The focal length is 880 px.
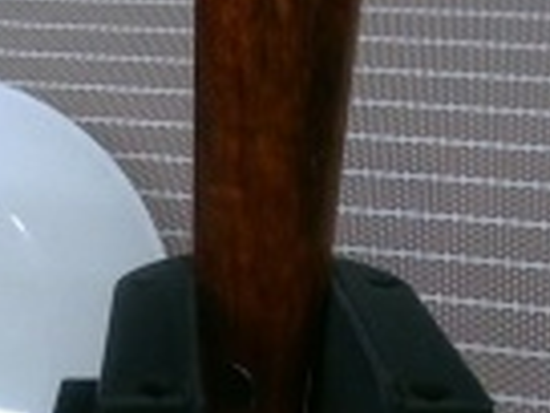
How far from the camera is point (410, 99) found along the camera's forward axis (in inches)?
10.58

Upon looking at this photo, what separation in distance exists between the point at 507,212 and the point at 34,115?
0.13 metres

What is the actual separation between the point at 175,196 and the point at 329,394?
6.54 inches

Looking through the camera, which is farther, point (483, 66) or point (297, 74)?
point (483, 66)

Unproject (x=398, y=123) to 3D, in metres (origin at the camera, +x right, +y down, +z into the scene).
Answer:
(0.035, -0.023, 0.264)

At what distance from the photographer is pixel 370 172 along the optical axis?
0.25 meters

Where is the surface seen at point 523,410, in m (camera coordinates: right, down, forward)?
(0.058, 0.049, 0.213)

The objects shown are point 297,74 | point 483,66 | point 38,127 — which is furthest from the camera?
point 483,66

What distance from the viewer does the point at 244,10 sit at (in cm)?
7.4

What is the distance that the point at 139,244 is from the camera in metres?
0.22

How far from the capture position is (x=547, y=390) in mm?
216

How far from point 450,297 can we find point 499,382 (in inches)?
0.99

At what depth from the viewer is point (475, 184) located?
251 mm

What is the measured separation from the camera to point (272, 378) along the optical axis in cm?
8.9

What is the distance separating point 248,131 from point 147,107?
0.20 meters

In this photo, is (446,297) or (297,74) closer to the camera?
(297,74)

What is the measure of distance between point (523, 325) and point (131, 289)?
15.6 cm

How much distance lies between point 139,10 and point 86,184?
84 mm

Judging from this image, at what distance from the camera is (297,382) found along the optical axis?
0.09 meters

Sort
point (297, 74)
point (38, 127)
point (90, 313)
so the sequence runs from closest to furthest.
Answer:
point (297, 74) → point (90, 313) → point (38, 127)

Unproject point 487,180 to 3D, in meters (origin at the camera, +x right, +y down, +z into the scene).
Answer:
(0.057, -0.007, 0.252)

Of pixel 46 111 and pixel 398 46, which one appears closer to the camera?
pixel 46 111

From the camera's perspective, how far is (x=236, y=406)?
0.09 metres
